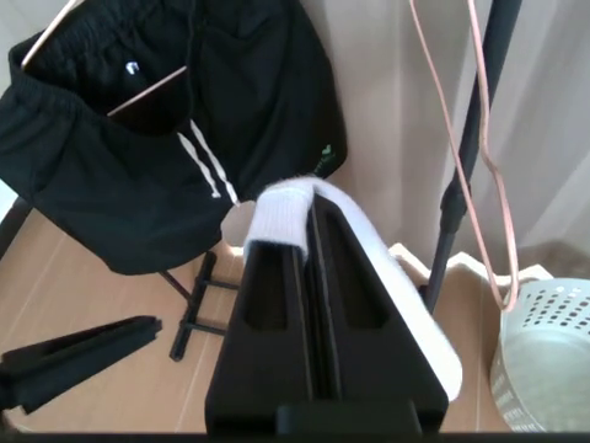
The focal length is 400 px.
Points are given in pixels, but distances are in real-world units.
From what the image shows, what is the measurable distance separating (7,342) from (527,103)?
1.789 m

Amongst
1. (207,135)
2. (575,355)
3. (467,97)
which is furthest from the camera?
(575,355)

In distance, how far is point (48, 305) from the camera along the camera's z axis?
59.06 inches

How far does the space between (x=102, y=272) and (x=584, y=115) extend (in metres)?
1.575

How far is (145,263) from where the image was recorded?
0.763 meters

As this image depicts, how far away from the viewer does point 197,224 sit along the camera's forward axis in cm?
66.0

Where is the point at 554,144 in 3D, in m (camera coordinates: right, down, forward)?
(0.498, -0.148, 0.798)

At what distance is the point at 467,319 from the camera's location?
50.15 inches

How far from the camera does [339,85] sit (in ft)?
2.437

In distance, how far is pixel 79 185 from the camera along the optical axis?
19.96 inches

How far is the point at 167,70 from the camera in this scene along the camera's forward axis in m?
0.512

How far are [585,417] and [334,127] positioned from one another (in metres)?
1.002

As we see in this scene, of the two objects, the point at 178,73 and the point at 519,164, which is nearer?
the point at 178,73

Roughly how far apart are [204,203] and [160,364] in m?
0.966

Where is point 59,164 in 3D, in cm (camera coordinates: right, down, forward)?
(-29.7, -7.2, 48.5)

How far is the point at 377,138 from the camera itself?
0.902 meters

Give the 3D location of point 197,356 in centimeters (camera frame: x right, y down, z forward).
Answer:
(-34.0, 46.6, 136.0)

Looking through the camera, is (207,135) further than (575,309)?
No

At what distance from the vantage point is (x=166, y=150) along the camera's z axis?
0.518 meters

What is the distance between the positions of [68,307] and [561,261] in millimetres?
1691

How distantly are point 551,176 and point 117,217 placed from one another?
2.771 ft

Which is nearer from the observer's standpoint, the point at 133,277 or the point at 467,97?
the point at 467,97

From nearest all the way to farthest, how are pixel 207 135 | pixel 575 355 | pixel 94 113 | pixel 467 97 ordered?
pixel 94 113
pixel 207 135
pixel 467 97
pixel 575 355
